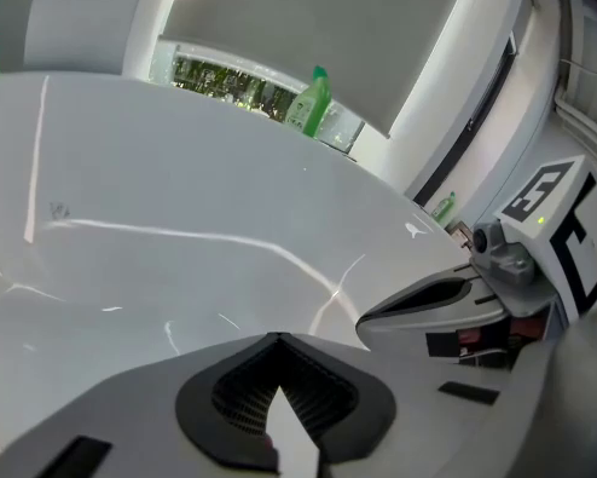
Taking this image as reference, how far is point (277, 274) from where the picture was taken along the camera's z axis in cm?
36.2

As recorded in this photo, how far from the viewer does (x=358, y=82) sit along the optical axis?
1.485 ft

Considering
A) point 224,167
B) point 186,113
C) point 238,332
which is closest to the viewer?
point 186,113

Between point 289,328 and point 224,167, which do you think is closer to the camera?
point 224,167

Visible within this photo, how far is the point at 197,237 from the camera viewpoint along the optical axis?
29.7cm

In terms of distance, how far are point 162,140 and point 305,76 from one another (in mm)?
414

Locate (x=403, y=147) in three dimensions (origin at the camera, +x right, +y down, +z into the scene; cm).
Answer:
(39.6, -34.2, 61.0)

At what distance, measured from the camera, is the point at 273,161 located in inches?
10.71

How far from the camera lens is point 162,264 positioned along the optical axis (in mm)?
270

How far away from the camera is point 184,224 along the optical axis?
0.28 m

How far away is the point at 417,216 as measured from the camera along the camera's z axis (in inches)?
10.67

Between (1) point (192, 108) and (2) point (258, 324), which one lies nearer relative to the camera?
(1) point (192, 108)

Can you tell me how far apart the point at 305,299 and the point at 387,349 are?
0.26 m

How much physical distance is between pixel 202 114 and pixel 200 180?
97 mm

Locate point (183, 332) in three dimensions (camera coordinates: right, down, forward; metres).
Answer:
(-0.219, 0.181, 0.284)

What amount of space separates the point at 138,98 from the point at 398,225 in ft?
1.35

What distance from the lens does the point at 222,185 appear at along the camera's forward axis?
0.875 feet

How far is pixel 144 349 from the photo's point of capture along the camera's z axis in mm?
225

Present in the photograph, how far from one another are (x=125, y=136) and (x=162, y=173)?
2.96 inches

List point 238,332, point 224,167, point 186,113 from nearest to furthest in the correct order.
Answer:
point 186,113 < point 224,167 < point 238,332

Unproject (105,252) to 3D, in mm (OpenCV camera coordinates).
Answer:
(-320, 20, 207)

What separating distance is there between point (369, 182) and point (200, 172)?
0.880ft

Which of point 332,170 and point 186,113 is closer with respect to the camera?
point 186,113
